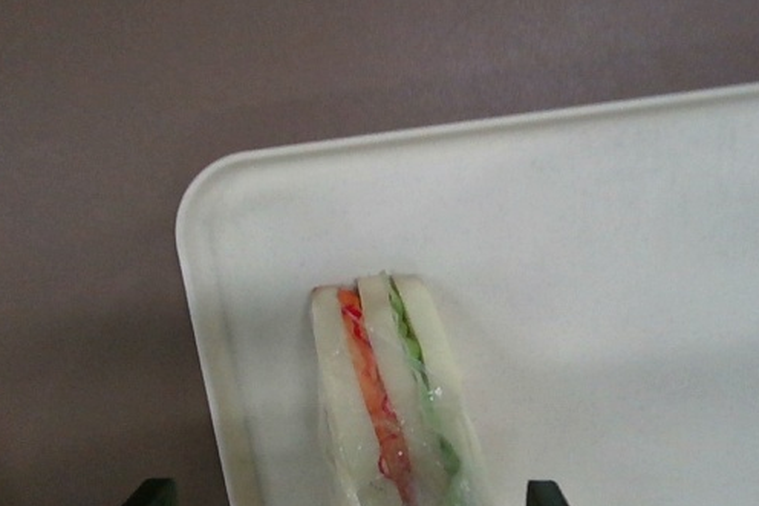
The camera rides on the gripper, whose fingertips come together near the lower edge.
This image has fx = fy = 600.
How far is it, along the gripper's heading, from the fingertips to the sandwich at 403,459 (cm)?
3.3

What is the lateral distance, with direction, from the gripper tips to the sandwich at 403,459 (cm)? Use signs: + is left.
-1.3

